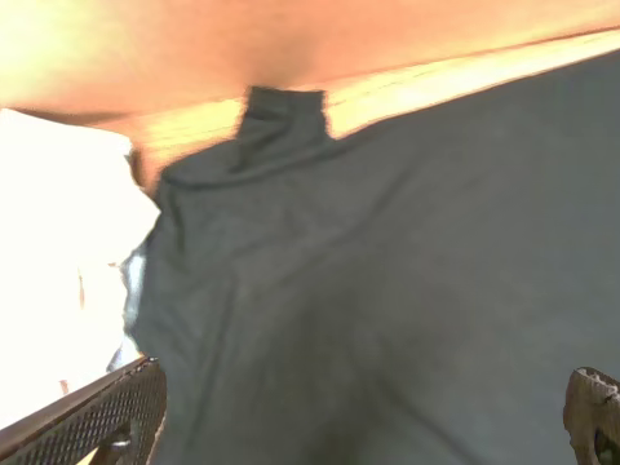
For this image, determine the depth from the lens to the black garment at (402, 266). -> 426 mm
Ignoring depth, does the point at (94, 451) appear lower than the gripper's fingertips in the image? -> yes
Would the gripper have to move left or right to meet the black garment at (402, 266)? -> right
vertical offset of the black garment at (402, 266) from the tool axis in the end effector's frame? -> 145 mm down
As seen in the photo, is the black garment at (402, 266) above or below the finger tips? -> above
